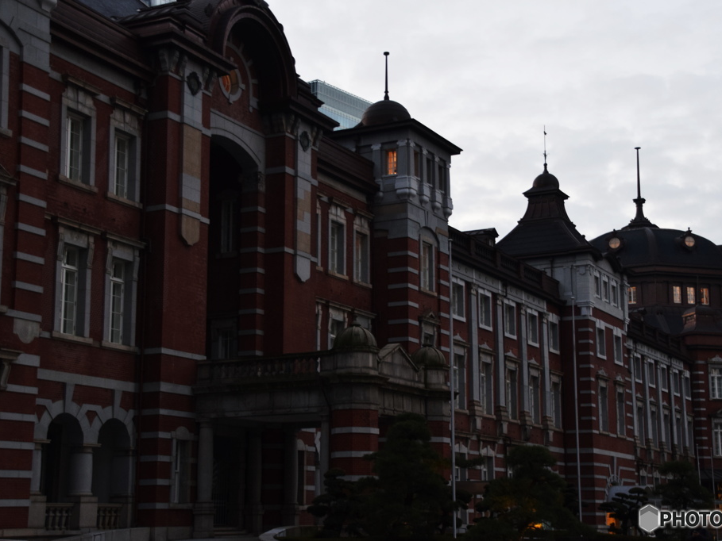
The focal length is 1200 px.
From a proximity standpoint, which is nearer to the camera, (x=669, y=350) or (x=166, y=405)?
(x=166, y=405)

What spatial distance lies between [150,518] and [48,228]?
7838mm

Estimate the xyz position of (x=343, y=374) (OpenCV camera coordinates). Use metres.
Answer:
(-0.45, 2.71, 31.18)

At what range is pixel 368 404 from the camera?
103ft

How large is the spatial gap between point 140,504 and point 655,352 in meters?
52.0

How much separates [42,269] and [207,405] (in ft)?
21.0

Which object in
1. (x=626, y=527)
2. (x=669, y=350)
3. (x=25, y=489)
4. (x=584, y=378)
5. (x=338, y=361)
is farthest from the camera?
(x=669, y=350)

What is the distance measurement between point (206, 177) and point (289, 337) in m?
5.72

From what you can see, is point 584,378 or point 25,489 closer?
point 25,489

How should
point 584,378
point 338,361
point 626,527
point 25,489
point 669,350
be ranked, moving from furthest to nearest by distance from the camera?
1. point 669,350
2. point 584,378
3. point 626,527
4. point 338,361
5. point 25,489

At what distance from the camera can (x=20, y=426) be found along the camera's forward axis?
2660cm

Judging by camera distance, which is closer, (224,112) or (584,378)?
(224,112)

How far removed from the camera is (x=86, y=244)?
30.5 m

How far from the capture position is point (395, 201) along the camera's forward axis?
44.2m

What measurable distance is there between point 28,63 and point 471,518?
95.2ft

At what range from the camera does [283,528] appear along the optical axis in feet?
106

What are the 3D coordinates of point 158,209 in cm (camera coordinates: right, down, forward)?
(-545, -164, 3233)

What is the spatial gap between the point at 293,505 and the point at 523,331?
23.5 m

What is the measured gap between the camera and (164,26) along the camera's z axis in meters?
32.9

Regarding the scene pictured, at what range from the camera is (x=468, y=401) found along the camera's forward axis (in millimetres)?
51086

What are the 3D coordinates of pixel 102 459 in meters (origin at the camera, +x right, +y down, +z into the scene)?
(-6.74, 4.93, 31.28)

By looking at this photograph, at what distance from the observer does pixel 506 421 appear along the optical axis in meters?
54.2

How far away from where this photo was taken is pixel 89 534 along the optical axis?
1099 inches
